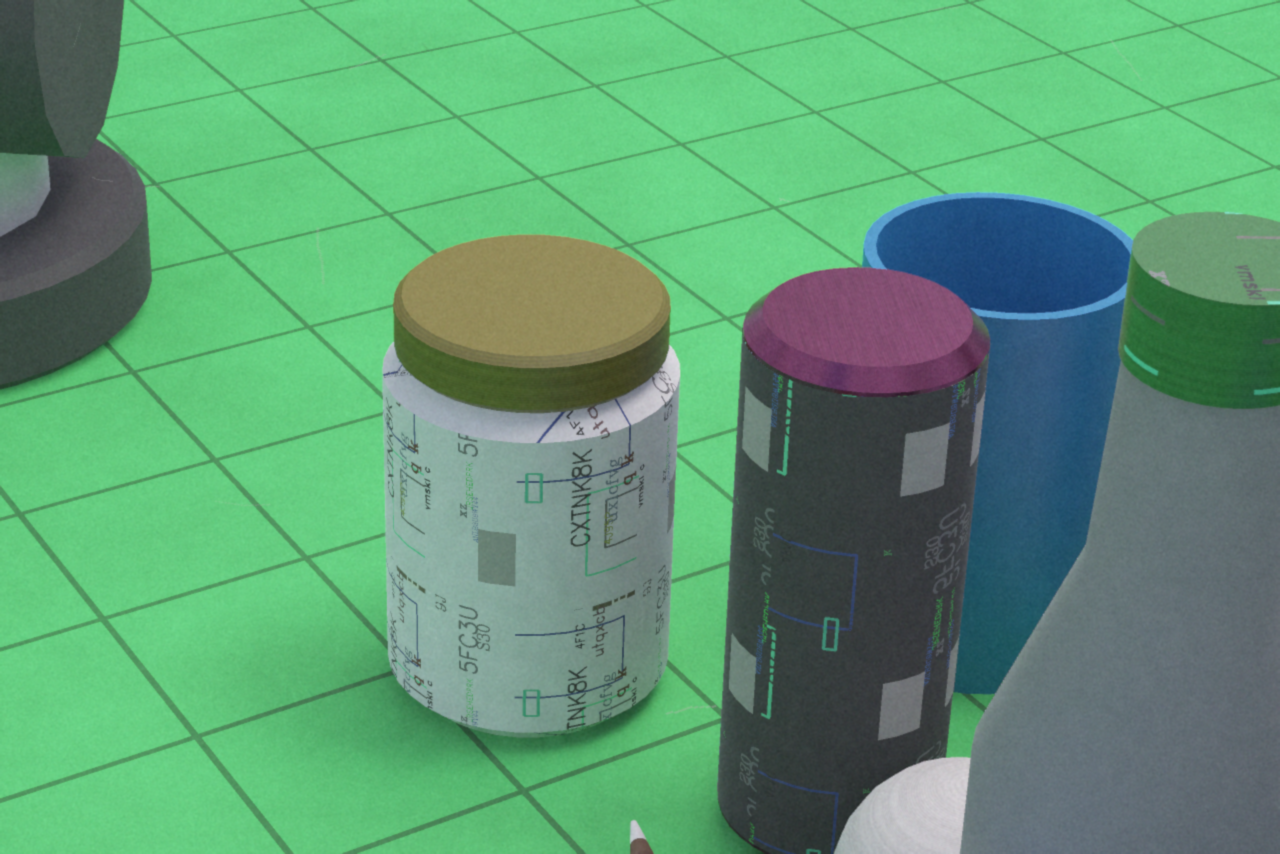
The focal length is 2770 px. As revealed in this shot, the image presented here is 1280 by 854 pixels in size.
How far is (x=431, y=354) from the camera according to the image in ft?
2.08

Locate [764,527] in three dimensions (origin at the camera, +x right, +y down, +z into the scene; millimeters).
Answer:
(27, 22, 599)

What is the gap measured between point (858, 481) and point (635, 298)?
0.09 meters

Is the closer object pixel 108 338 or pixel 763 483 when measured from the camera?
pixel 763 483

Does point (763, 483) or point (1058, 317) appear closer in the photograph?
point (763, 483)

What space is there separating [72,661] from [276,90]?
36.1cm

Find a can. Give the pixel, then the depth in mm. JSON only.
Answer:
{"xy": [845, 546], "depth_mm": 590}

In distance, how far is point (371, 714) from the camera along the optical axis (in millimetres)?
688

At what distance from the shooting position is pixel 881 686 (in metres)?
0.61

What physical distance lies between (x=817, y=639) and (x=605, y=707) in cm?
9.0

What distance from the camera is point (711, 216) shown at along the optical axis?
93.5cm

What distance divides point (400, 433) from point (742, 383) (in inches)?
3.77

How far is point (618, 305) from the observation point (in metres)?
0.65

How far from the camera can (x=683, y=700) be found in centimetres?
69.6

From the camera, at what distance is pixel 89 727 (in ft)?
2.23

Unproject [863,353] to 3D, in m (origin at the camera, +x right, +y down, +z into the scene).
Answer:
(0.047, -0.015, 0.577)

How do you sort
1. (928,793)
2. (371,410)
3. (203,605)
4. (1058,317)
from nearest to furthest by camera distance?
(928,793) → (1058,317) → (203,605) → (371,410)

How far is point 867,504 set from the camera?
0.58 meters
